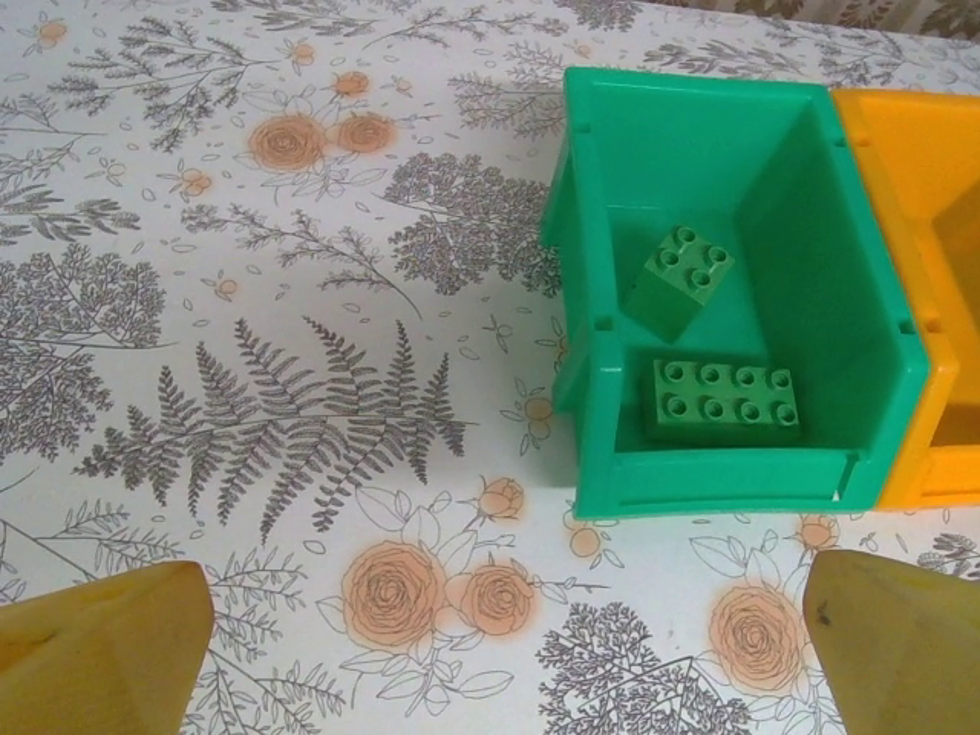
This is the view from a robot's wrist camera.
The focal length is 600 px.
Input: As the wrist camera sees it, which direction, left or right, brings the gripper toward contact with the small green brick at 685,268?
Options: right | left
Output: right
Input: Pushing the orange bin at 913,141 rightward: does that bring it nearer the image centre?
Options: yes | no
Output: no
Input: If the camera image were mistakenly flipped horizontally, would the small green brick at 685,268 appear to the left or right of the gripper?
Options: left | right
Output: left
